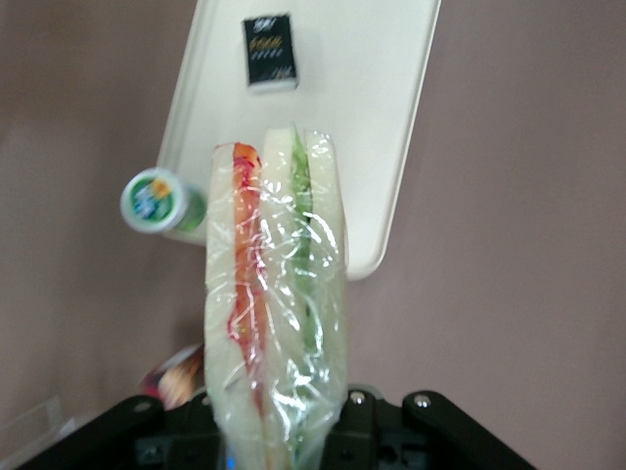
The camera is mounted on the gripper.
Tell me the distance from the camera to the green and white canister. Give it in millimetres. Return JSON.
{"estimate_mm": 342}
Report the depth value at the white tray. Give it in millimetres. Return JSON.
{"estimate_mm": 426}
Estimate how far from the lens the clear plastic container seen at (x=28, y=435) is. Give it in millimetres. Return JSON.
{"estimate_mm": 423}
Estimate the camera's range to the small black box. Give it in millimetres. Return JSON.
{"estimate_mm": 406}
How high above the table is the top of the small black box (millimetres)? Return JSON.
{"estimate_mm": 24}
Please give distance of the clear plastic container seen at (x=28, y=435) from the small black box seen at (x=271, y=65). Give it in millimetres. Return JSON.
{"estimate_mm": 495}
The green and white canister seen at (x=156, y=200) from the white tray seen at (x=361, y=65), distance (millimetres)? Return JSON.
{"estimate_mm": 268}
